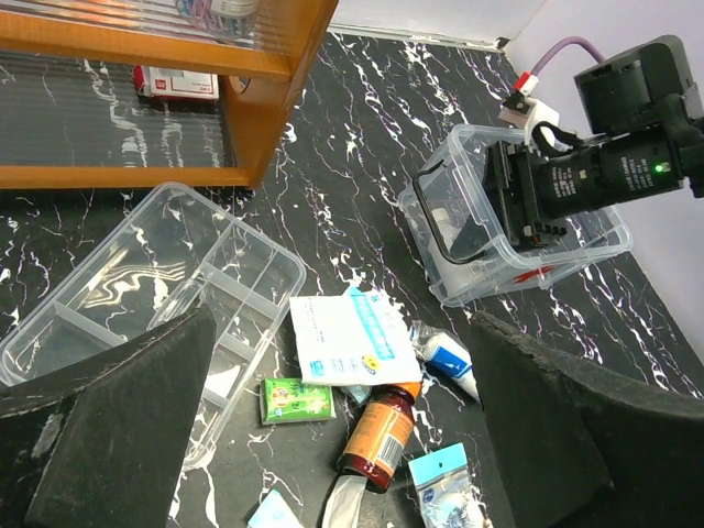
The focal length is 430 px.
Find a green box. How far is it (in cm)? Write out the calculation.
Position in the image: (289, 400)
Opposite edges: (260, 402), (332, 397)
Apparent span = √((332 - 260)² + (402 - 397)²) = 72 px
Actual span ≈ 6.0 cm
Depth = focal length × actual span / apparent span = 430 × 6.0 / 72 = 35.8 cm
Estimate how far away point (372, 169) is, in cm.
54.0
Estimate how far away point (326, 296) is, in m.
0.432
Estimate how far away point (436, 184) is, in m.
0.452
